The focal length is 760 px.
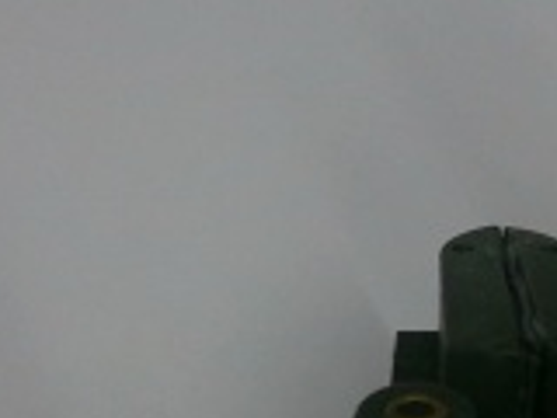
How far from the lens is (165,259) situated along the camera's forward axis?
145 millimetres

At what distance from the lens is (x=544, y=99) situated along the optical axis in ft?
0.507

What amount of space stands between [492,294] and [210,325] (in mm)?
69

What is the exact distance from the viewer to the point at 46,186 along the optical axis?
155 mm

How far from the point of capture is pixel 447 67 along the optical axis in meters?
0.161

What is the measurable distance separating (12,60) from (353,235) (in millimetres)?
80

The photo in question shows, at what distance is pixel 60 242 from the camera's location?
149mm

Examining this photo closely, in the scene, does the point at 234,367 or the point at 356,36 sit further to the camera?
the point at 356,36

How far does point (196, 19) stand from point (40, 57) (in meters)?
0.032

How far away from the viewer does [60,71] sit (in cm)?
16.8

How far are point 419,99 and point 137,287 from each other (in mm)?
67

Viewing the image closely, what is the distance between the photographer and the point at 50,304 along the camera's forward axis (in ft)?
0.468

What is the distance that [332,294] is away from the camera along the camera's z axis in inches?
5.43

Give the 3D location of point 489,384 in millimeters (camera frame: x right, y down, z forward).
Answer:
(21, 17, 72)

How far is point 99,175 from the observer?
0.155 meters

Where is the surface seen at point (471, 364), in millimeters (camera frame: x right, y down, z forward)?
(19, 15, 72)

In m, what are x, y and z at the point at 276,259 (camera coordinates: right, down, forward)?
(0.000, 0.009, 0.142)

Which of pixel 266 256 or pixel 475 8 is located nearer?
pixel 266 256

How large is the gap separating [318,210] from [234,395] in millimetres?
38

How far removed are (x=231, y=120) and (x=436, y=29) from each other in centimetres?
4.9

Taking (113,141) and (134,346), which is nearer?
(134,346)
